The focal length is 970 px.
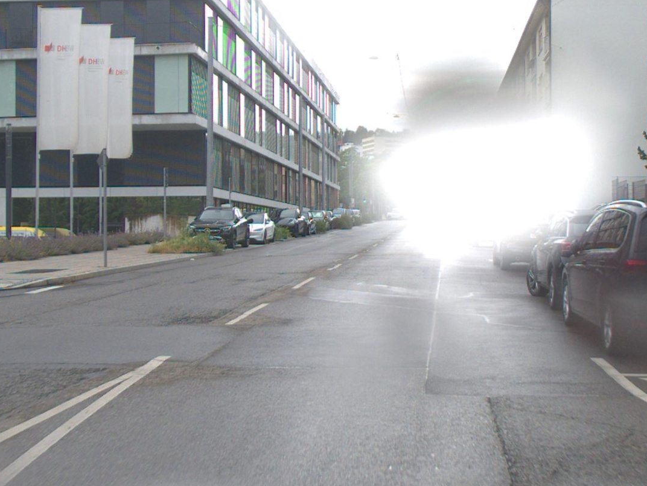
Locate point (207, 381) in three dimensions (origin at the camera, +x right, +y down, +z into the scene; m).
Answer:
(-1.06, 1.21, 9.05)

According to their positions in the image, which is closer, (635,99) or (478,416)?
(478,416)

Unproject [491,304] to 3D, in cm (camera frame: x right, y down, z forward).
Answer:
(281, 98, 1621)

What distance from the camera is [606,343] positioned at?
1038cm

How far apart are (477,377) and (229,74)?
175 feet

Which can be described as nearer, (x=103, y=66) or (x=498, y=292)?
(x=498, y=292)

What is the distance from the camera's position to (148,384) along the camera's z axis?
8.83m

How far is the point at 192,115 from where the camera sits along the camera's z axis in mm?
52642

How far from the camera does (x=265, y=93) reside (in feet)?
248

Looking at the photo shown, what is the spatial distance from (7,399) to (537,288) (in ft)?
38.5

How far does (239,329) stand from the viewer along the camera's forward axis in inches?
511

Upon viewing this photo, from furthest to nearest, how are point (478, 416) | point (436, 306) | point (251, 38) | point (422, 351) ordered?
1. point (251, 38)
2. point (436, 306)
3. point (422, 351)
4. point (478, 416)

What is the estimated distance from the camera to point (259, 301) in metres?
16.8

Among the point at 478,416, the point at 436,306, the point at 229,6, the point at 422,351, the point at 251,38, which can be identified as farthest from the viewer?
the point at 251,38

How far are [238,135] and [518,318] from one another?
52.1 meters

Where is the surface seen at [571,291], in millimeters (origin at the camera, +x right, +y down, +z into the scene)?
(3452, 634, 13412)

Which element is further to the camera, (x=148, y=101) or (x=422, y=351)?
(x=148, y=101)

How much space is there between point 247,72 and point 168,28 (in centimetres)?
1282

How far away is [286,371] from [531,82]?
190 ft

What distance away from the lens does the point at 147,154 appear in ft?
185

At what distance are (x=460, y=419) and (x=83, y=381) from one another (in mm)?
3872

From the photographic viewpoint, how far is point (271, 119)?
256 feet

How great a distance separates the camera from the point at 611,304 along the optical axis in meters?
10.7
